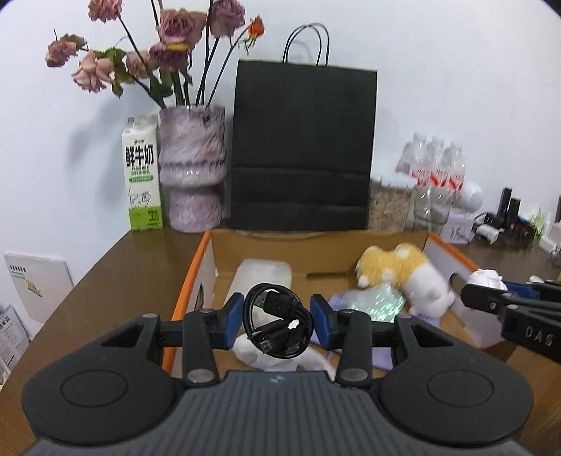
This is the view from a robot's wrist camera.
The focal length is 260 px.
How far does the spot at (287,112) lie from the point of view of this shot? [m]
It's 0.422 metres away.
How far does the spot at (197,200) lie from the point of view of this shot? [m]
It's 0.477 metres away.
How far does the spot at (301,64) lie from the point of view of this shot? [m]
It's 0.394 metres away.
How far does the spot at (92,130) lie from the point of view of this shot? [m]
It's 0.498 metres away.
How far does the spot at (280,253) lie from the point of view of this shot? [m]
It's 0.352 metres away.
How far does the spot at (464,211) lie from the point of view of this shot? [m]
It's 0.531 metres away.
